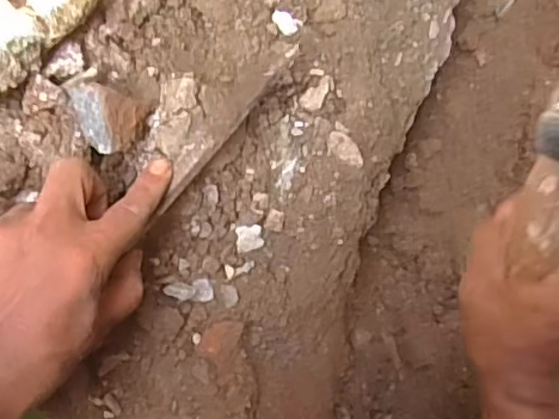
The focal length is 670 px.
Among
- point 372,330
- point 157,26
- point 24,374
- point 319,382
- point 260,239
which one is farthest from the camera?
point 372,330

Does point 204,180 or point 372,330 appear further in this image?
point 372,330

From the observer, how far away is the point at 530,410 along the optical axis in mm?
386

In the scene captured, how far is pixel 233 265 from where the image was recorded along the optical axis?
1.535 feet

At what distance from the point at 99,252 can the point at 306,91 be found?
213mm

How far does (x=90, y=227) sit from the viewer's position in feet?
1.152

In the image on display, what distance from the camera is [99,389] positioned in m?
0.438

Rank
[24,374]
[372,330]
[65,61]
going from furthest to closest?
[372,330] → [65,61] → [24,374]

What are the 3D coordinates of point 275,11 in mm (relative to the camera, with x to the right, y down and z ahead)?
(-3, -139, 468)

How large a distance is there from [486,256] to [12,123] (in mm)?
286

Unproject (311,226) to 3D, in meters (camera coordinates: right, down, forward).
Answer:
(0.023, 0.012, 0.505)

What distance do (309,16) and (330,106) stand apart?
68 millimetres

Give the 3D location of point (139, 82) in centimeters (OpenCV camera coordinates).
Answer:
(-8.5, -7.7, 40.1)

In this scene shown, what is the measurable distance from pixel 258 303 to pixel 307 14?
213mm

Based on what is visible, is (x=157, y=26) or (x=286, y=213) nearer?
(x=157, y=26)

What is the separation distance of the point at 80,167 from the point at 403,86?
282 mm

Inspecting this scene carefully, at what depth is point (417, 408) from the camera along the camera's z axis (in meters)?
0.705

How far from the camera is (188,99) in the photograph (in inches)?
16.09

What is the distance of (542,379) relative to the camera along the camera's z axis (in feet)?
1.263

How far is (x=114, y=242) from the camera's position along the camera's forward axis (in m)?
0.349

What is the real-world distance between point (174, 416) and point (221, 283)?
98 millimetres

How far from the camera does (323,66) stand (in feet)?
1.603
